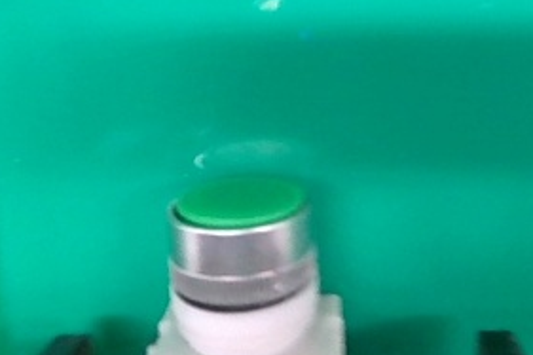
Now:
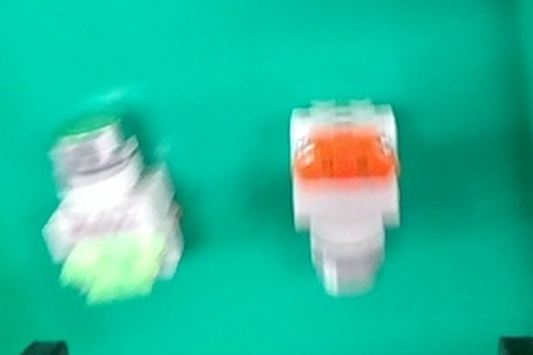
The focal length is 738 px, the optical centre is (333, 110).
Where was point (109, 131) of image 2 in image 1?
[291, 228]
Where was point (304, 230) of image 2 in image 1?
out of view
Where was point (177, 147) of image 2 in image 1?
[375, 271]
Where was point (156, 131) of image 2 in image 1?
[346, 238]
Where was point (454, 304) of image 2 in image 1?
out of view
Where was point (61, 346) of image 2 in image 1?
on the gripper
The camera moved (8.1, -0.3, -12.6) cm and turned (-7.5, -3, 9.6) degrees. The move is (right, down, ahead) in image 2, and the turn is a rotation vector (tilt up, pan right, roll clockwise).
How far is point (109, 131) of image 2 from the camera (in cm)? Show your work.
Match in image 1: (291, 228)
Lens distortion: small
With the camera's turn undone = (291, 228) rotated by (7.5, 3, -9.6) degrees = (342, 133)
Disparity in x = 342 - 109 = 233 px
Pixels from centre = 342 - 333 = 9 px
Depth = (focal length · move right - pixels from centre · move ahead) / disparity = (738 · 8.1 - 9 · (-12.6)) / 233 = (5977.8 - (-113.4)) / 233 = 6091.2 / 233 = 26.1 cm
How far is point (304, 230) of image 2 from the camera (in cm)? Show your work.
Match in image 1: out of view, so can't triangulate
Depth by eye ≈ 29.6 cm
